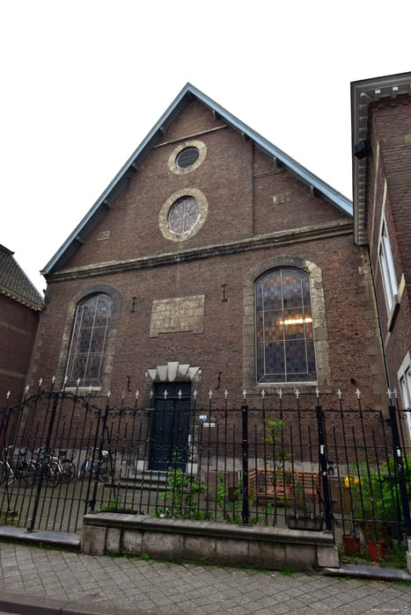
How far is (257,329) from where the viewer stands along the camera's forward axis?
11.4 metres

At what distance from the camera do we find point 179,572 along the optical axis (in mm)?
4652

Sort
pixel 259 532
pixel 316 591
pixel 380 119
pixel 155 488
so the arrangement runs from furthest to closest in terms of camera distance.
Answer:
1. pixel 155 488
2. pixel 380 119
3. pixel 259 532
4. pixel 316 591

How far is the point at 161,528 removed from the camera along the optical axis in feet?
16.8

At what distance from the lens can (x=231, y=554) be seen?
15.9 feet

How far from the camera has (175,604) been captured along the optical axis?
3.80 metres

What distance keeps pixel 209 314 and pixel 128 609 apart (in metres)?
8.97

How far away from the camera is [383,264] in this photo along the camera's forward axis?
8.62m

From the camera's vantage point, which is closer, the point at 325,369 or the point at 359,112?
the point at 359,112

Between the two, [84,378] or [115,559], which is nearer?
[115,559]

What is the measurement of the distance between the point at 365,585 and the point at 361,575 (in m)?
0.17

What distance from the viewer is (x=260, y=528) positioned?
16.2 ft

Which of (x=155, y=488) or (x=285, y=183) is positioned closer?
(x=155, y=488)

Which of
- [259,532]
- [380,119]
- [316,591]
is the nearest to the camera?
[316,591]

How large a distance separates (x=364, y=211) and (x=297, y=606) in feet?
29.4

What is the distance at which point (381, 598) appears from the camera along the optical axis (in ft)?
12.9

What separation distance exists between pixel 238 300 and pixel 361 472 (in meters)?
6.55

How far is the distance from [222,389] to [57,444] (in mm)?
6492

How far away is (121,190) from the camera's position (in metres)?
16.4

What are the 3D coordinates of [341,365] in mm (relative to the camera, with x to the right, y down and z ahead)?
(3754, 1621, 9938)

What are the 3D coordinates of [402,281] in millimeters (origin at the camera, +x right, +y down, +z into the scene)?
(3441, -453, 6262)

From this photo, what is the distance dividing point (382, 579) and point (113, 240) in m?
14.0

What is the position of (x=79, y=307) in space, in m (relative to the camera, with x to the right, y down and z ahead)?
(-5.17, -0.02, 14.74)
